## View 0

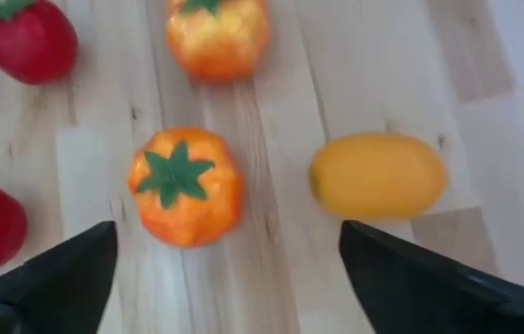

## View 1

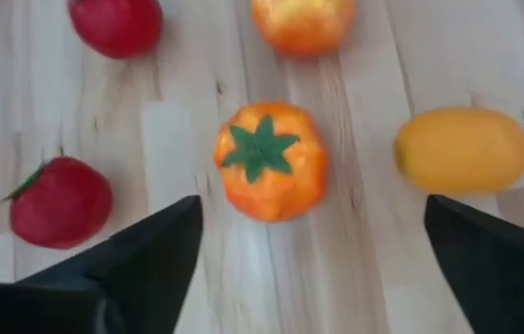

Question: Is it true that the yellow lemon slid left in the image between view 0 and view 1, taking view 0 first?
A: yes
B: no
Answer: B

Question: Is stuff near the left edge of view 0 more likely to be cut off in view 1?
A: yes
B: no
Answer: B

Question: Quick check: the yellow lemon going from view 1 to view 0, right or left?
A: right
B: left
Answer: B

